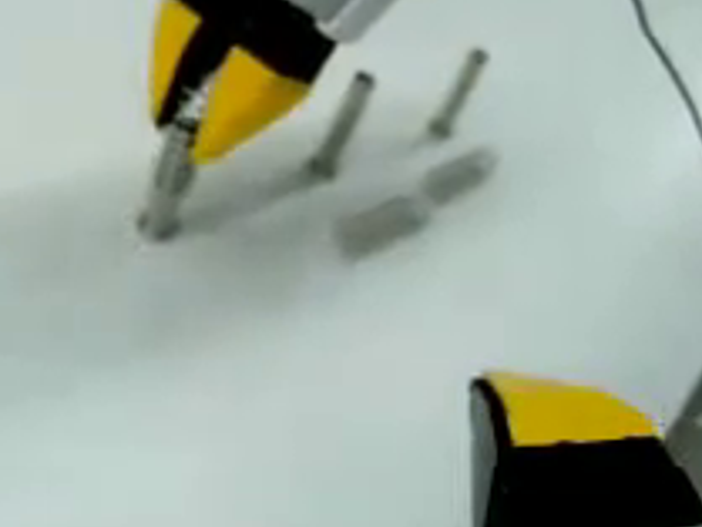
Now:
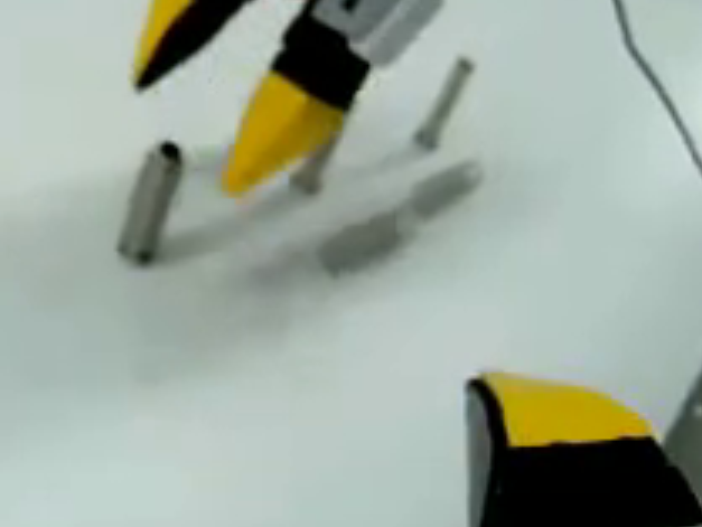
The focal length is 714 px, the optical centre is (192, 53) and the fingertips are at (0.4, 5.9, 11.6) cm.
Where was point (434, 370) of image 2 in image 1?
[439, 361]
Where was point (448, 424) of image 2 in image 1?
[451, 421]
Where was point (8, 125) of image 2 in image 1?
[21, 111]
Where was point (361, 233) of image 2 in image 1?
[374, 218]
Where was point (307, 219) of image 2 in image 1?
[321, 204]
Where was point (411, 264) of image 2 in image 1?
[424, 251]
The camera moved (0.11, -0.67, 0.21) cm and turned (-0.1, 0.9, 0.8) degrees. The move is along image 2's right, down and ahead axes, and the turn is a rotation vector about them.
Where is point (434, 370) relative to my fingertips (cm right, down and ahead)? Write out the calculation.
Match in image 1: (439, 361)
Lens distortion: too large to triangulate
Estimated depth ≈ 26.6 cm
Right of the camera ≈ 10.2 cm
Down from the camera ≈ 13.3 cm
Offset = (right, down, depth) - fingertips = (10.2, 13.3, 26.6) - (0.4, 5.9, 11.6) = (9.8, 7.4, 15.0) cm
Between the fingers? no
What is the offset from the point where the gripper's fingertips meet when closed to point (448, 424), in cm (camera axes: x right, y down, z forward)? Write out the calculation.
Match in image 1: (451, 421)
Lens distortion: too large to triangulate
Estimated depth ≈ 24.3 cm
Right of the camera ≈ 10.2 cm
Down from the camera ≈ 14.8 cm
Offset = (right, down, depth) - fingertips = (10.2, 14.8, 24.3) - (0.4, 5.9, 11.6) = (9.8, 8.9, 12.7) cm
Between the fingers? no
